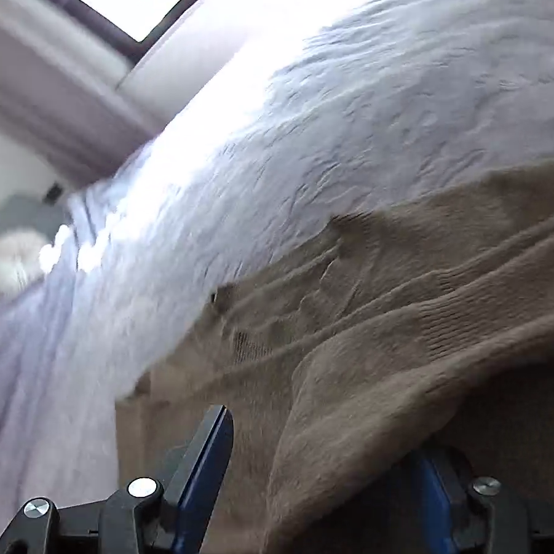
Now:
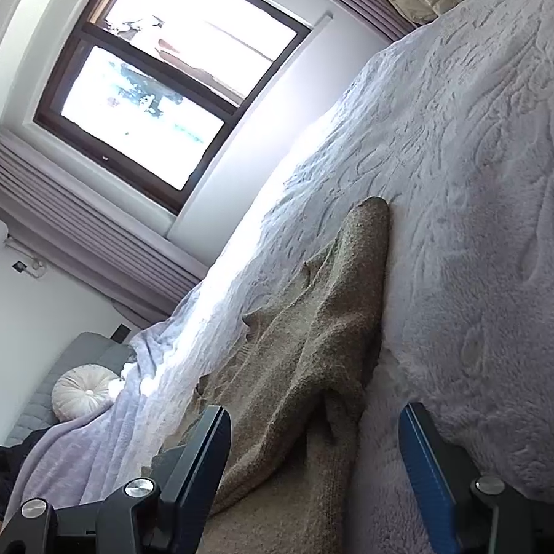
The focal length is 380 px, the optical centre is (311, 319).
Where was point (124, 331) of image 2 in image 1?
[58, 190]
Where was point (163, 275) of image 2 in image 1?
[107, 128]
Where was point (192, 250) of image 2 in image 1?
[143, 103]
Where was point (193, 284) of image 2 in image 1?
[142, 140]
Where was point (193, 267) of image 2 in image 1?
[142, 120]
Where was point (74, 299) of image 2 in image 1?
[7, 157]
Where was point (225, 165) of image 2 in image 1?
[199, 17]
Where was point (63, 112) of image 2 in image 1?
out of view
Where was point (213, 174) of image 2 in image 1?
[183, 26]
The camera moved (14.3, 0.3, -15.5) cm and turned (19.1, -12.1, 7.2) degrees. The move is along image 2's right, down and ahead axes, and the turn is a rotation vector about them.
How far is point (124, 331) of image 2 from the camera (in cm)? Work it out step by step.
In image 1: (58, 190)
Lens distortion: too large to triangulate
Depth by eye ≈ 252.3 cm
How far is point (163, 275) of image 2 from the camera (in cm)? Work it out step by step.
In image 1: (107, 128)
Lens distortion: too large to triangulate
Depth by eye ≈ 233.4 cm
